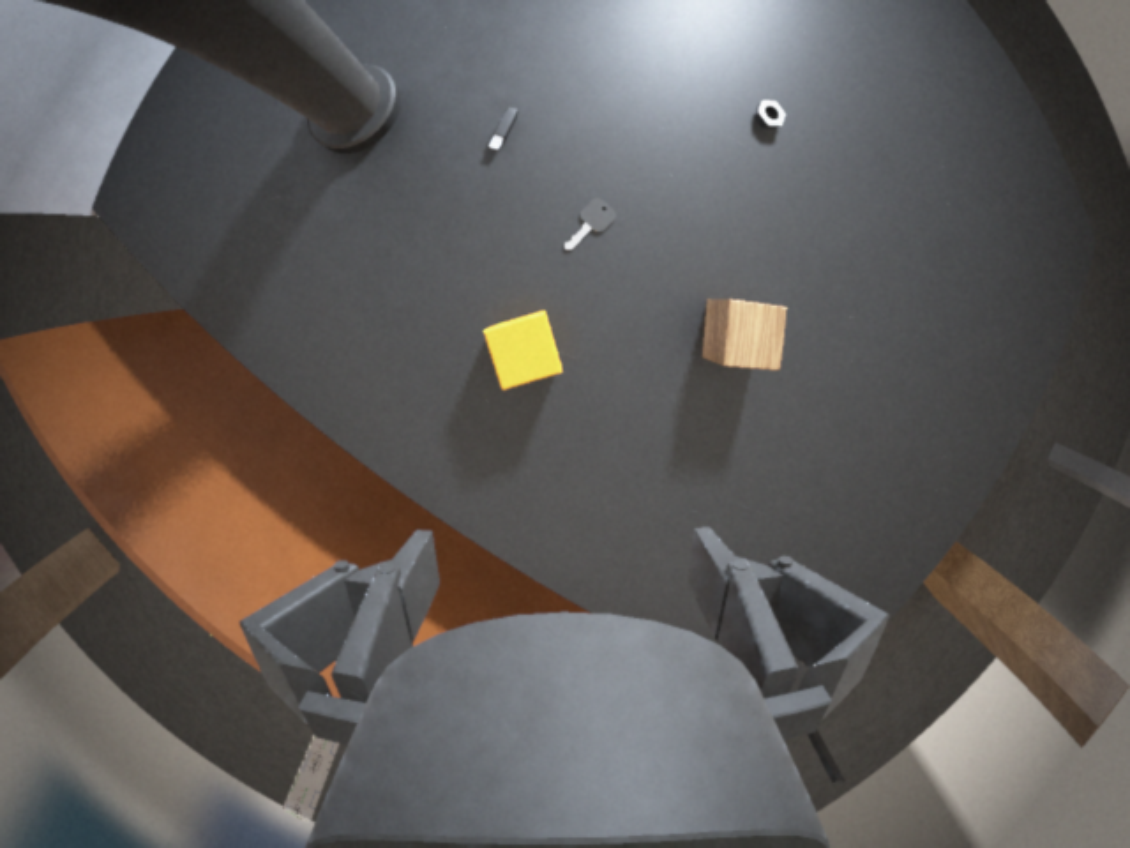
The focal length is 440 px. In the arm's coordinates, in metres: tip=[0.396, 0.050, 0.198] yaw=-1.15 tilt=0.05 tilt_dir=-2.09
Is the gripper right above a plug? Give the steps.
Plug: at (504, 128)
Going straight down, the gripper lands at: (553, 398)
Offset right in the image ≈ -0.039 m
Offset up in the image ≈ 0.240 m
Image right, in the arm's axes = (cos(yaw), sin(yaw)) = (cos(-1.15), sin(-1.15)) = (0.408, -0.913)
Image up, in the arm's axes = (-sin(yaw), cos(yaw)) = (0.913, 0.408)
Move = offset right × image right + offset up × image up = -0.039 × (0.408, -0.913) + 0.240 × (0.913, 0.408) = (0.203, 0.134) m
New position = tip + move = (0.396, 0.050) + (0.203, 0.134) = (0.599, 0.184) m
Distance to move = √(0.203² + 0.134²) = 0.243 m
Lined up (within 0.02 m)? 0.243 ≥ 0.02, so no
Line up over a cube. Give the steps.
Cube: at (523, 350)
Going straight down, the gripper lands at: (553, 398)
Offset right in the image ≈ -0.023 m
Offset up in the image ≈ 0.049 m
Image right, in the arm's axes = (cos(yaw), sin(yaw)) = (cos(-1.15), sin(-1.15)) = (0.408, -0.913)
Image up, in the arm's axes = (-sin(yaw), cos(yaw)) = (0.913, 0.408)
Move = offset right × image right + offset up × image up = -0.023 × (0.408, -0.913) + 0.049 × (0.913, 0.408) = (0.035, 0.041) m
New position = tip + move = (0.396, 0.050) + (0.035, 0.041) = (0.431, 0.091) m
Distance to move = √(0.035² + 0.041²) = 0.054 m
Lined up before the move (within 0.02 m)? 0.054 ≥ 0.02, so no
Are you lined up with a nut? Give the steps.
Nut: at (765, 119)
Going straight down, the gripper lands at: (553, 398)
Offset right in the image ≈ 0.197 m
Offset up in the image ≈ 0.269 m
Image right, in the arm's axes = (cos(yaw), sin(yaw)) = (cos(-1.15), sin(-1.15)) = (0.408, -0.913)
Image up, in the arm's axes = (-sin(yaw), cos(yaw)) = (0.913, 0.408)
Move = offset right × image right + offset up × image up = 0.197 × (0.408, -0.913) + 0.269 × (0.913, 0.408) = (0.326, -0.070) m
New position = tip + move = (0.396, 0.050) + (0.326, -0.070) = (0.722, -0.020) m
Distance to move = √(0.326² + (-0.070)²) = 0.333 m
Lined up (within 0.02 m)? 0.333 ≥ 0.02, so no
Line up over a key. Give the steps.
Key: at (594, 219)
Going straight down, the gripper lands at: (553, 398)
Offset right in the image ≈ 0.036 m
Offset up in the image ≈ 0.157 m
Image right, in the arm's axes = (cos(yaw), sin(yaw)) = (cos(-1.15), sin(-1.15)) = (0.408, -0.913)
Image up, in the arm's axes = (-sin(yaw), cos(yaw)) = (0.913, 0.408)
Move = offset right × image right + offset up × image up = 0.036 × (0.408, -0.913) + 0.157 × (0.913, 0.408) = (0.158, 0.031) m
New position = tip + move = (0.396, 0.050) + (0.158, 0.031) = (0.554, 0.081) m
Distance to move = √(0.158² + 0.031²) = 0.161 m
Lined up before the move (within 0.02 m)? 0.161 ≥ 0.02, so no
